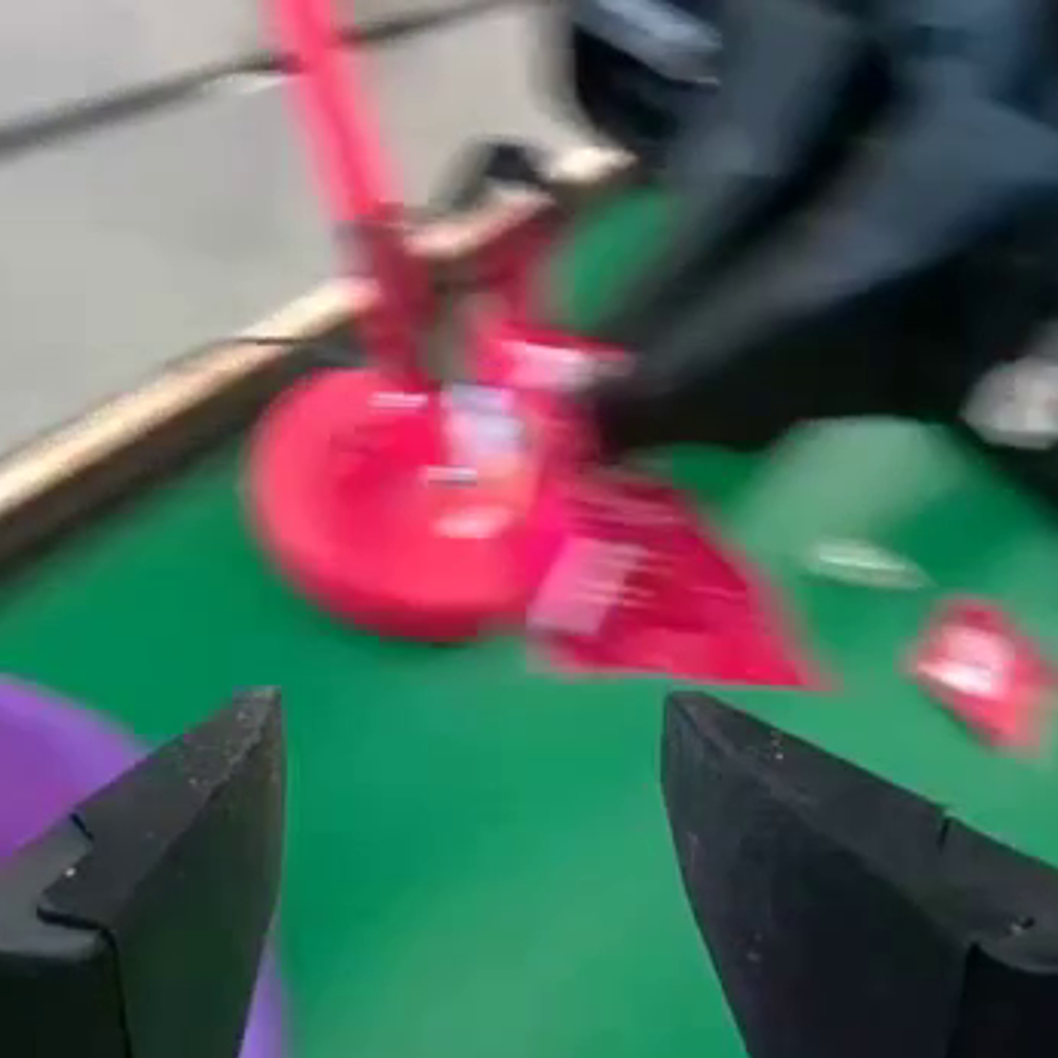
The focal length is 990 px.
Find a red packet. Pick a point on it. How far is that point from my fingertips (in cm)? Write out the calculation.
Where the fingertips would meet: at (480, 733), depth ≈ 11.0 cm
Red packet: at (980, 668), depth ≈ 55.8 cm
Forward = object depth - fingertip depth = 55.8 - 11.0 = 44.8 cm
Right of the fingertips ≈ 32.6 cm
Down from the fingertips ≈ 4.2 cm
Straight-line distance = √(forward² + right² + down²) = √(44.8² + 32.6² + 4.2²) = 55.6 cm
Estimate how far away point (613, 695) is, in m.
0.470
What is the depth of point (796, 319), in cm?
15.3
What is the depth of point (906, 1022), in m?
0.065
